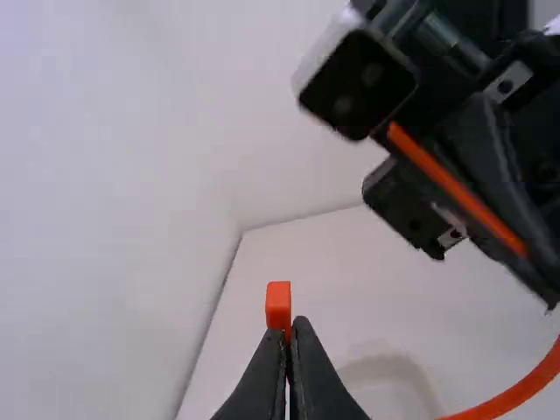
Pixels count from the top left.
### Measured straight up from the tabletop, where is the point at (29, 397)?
about 218 millimeters

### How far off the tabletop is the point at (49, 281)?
about 296 millimeters

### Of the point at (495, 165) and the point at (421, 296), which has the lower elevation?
the point at (421, 296)

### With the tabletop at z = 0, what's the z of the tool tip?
about 388 millimeters

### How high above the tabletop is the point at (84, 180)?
about 375 millimeters

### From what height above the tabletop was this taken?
about 457 millimeters

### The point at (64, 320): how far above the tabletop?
about 246 millimeters

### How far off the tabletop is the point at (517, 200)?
about 395 millimeters

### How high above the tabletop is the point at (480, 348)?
about 0 millimeters

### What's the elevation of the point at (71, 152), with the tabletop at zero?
about 420 millimeters

